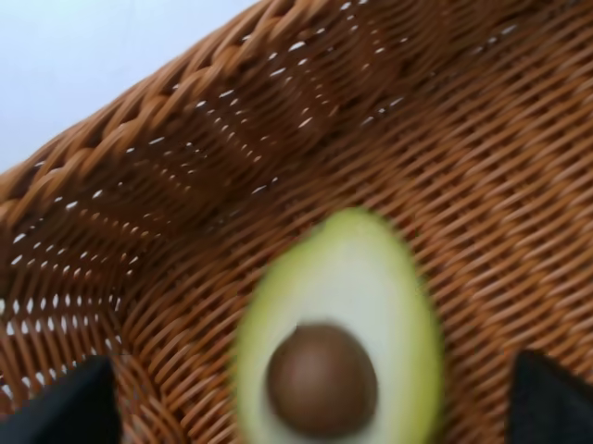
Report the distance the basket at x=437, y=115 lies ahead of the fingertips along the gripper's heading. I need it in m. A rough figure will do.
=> About 0.11 m, forward only.
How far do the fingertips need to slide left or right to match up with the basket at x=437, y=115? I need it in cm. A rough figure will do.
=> 5 cm right, more or less.
